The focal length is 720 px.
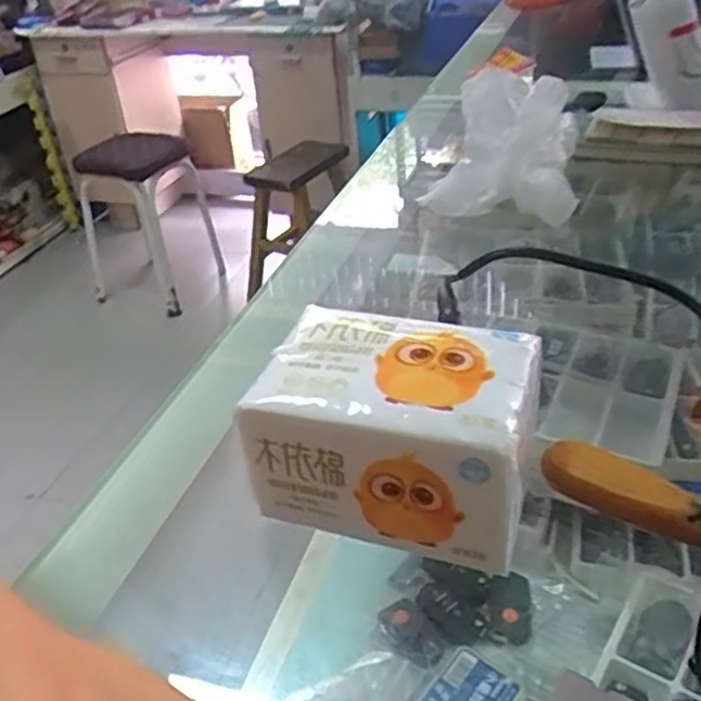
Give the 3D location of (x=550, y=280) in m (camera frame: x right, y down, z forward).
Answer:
(0.223, -0.078, 0.802)

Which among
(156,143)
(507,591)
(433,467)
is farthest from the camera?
(156,143)

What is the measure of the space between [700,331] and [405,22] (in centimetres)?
148.7

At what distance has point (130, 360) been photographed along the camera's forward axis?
7.619ft

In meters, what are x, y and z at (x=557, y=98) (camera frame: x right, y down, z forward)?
(0.178, -0.217, 0.619)

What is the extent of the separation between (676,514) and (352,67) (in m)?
1.925

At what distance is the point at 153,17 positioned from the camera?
7.542 ft

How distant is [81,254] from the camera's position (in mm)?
2448

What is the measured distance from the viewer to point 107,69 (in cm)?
224.6

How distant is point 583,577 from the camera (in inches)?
25.46

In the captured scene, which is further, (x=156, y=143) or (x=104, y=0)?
(x=104, y=0)

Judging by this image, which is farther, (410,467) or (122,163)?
(122,163)

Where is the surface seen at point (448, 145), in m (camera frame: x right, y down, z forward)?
(0.335, -0.699, 2.460)

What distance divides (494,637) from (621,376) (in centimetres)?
26.8

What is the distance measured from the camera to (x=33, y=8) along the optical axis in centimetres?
237.2

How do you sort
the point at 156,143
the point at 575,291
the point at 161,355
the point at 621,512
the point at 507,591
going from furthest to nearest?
1. the point at 161,355
2. the point at 156,143
3. the point at 575,291
4. the point at 507,591
5. the point at 621,512

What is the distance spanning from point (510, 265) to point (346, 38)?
4.455ft

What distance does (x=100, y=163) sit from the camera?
82.86 inches

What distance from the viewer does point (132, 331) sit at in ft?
7.668

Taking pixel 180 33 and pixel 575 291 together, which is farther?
pixel 180 33

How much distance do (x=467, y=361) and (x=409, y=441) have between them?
0.159 feet

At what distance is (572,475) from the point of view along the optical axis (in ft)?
1.072

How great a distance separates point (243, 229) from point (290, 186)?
43.4 centimetres
